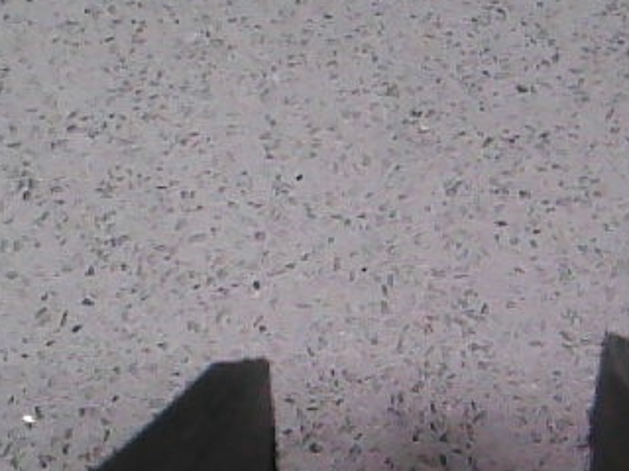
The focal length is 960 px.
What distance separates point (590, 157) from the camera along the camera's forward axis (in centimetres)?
25.7

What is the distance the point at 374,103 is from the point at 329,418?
0.292 ft

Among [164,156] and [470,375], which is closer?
[470,375]

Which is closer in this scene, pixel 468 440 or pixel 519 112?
pixel 468 440

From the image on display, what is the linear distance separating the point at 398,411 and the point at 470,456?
2.0cm

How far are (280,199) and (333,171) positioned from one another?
0.63 inches

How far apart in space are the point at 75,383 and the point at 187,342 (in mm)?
27

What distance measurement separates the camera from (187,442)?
95 millimetres

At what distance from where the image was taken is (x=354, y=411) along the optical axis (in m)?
0.231

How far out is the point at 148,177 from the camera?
0.850 ft

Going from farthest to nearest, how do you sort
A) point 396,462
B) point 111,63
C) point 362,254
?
point 111,63 > point 362,254 > point 396,462

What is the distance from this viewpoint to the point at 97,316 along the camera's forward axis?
0.244m

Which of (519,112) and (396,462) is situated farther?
(519,112)

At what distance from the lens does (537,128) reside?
0.262 meters

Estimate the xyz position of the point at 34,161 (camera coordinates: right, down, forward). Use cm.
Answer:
(-7.2, -1.9, 26.3)

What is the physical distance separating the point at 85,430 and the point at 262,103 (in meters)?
0.096

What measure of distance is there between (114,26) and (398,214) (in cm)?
9.9

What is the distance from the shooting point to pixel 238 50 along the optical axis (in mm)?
275

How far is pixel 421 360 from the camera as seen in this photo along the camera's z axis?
0.235 meters

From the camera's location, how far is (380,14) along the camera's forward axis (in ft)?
0.917

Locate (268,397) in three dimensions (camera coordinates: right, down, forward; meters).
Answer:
(-0.005, 0.019, 0.118)

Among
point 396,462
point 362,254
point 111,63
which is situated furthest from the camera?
point 111,63

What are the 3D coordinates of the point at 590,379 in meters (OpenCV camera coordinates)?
(0.067, 0.035, 0.229)
